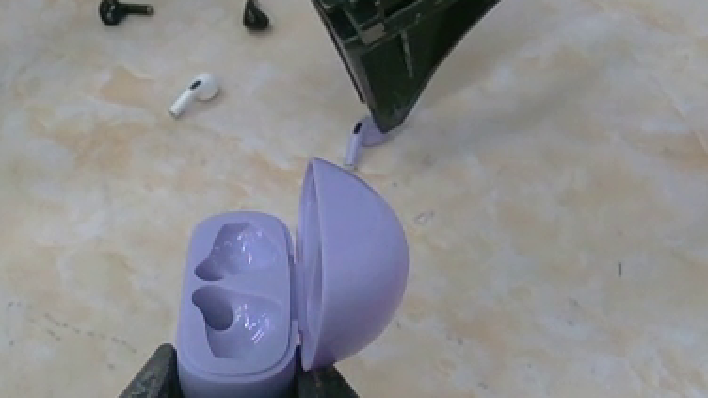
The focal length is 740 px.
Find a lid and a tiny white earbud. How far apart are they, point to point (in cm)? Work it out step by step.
Lid: pixel (353, 253), depth ≈ 11.7 cm
Tiny white earbud: pixel (202, 89), depth ≈ 40.8 cm
Gap across the image ≈ 10.6 cm
Depth gap = 40.8 - 11.7 = 29.1 cm
Straight-line distance = sqrt(gap across the image^2 + depth gap^2) = sqrt(10.6^2 + 29.1^2) = 31.0 cm
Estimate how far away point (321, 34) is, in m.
0.44
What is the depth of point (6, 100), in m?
0.42
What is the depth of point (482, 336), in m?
0.32
